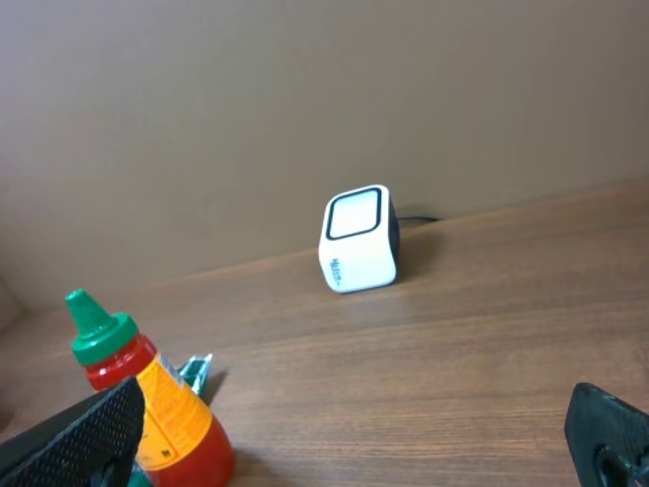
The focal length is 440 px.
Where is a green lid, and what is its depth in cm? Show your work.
Pixel: (108, 330)
Edge pixels: (80, 290), (111, 353)
Span in the image = sqrt((111 - 80)^2 + (353 - 290)^2) = 70 px
Real span: about 4.6 cm
Distance = focal length * real span / span in the image = 440 * 4.6 / 70 = 28.9 cm
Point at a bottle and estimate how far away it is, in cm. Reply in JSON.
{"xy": [184, 448], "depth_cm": 30.9}
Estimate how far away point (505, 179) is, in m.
0.585
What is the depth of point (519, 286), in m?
0.436
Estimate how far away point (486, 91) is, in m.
0.538
